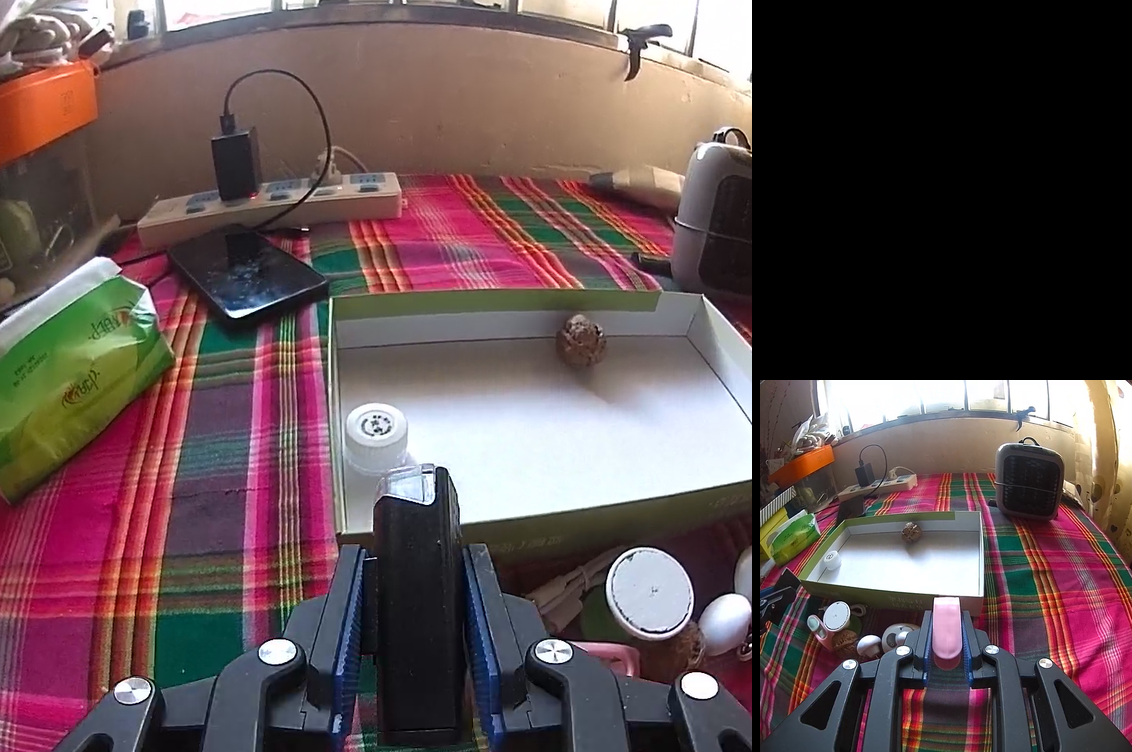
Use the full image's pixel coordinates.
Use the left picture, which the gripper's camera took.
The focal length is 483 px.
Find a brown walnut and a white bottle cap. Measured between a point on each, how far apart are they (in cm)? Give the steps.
Brown walnut: pixel (581, 342), depth ~ 24.7 cm
White bottle cap: pixel (376, 435), depth ~ 19.9 cm
Gap across the image ~ 11.8 cm
Depth gap = 24.7 - 19.9 = 4.8 cm
Straight-line distance = sqrt(gap across the image**2 + depth gap**2) = sqrt(11.8**2 + 4.8**2) = 12.7 cm
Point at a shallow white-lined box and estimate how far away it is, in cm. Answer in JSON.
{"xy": [570, 430], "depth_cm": 23.1}
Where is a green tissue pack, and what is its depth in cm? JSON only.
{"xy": [54, 391], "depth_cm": 19.8}
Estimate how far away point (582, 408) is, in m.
0.241
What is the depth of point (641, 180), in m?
0.462
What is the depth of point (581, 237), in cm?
40.9
